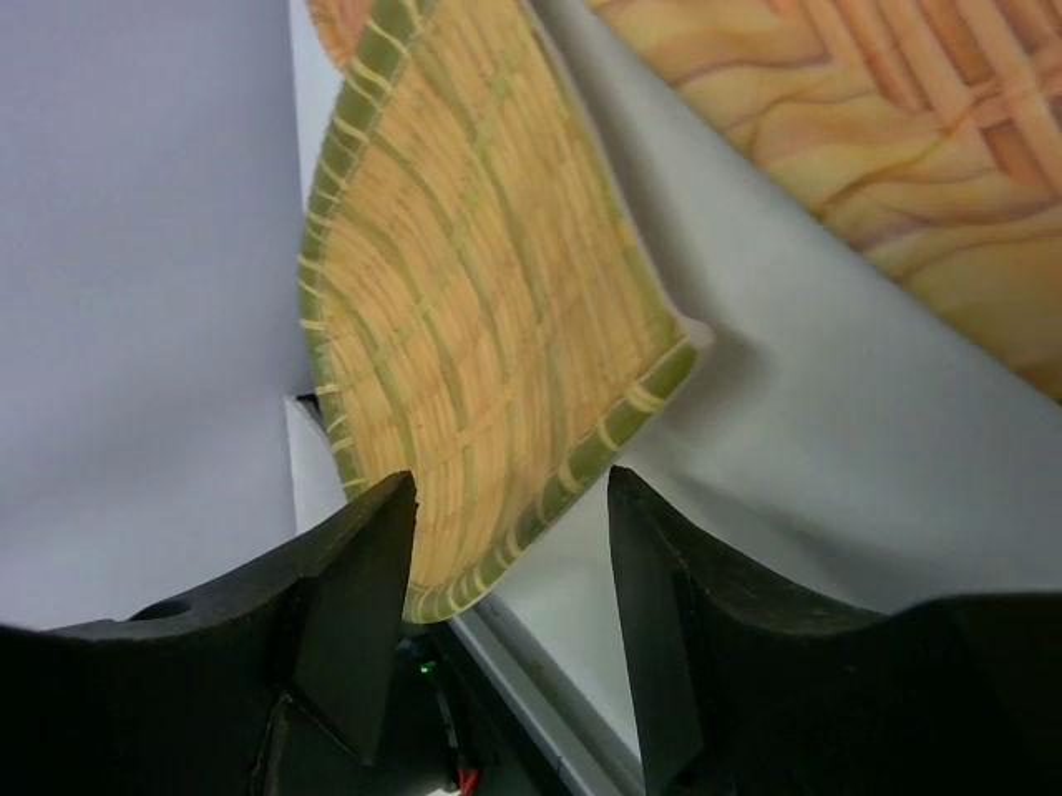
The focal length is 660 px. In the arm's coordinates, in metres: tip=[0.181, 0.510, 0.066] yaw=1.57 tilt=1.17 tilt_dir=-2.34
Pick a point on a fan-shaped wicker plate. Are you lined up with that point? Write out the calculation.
Fan-shaped wicker plate: pixel (495, 335)
Where the gripper would land, going straight down: (633, 464)
Gap right in the image ≈ -0.052 m
Gap up in the image ≈ 0.030 m
Image right, in the arm's axes = (cos(yaw), sin(yaw)) = (cos(1.57), sin(1.57)) = (0.001, 1.000)
Image up, in the arm's axes = (-sin(yaw), cos(yaw)) = (-1.000, 0.001)
Move = gap right · image right + gap up · image up = -0.052 · (0.001, 1.000) + 0.030 · (-1.000, 0.001) = (-0.030, -0.052) m
Target = tip + move = (0.181, 0.510) + (-0.030, -0.052) = (0.151, 0.458) m
Distance to move = √((-0.030)² + (-0.052)²) = 0.060 m
Lined up (within 0.02 m)? 0.060 ≥ 0.02, so no
